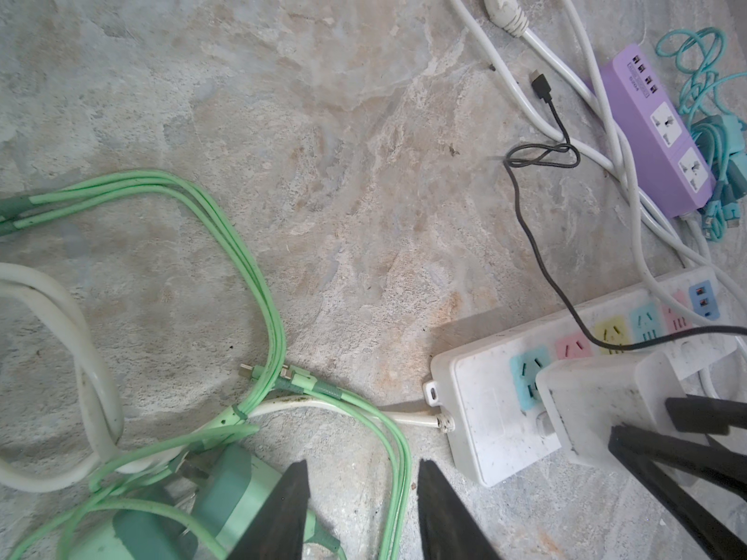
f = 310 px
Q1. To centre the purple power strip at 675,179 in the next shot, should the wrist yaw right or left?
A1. Right

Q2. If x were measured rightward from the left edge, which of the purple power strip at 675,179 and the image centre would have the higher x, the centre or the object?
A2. The object

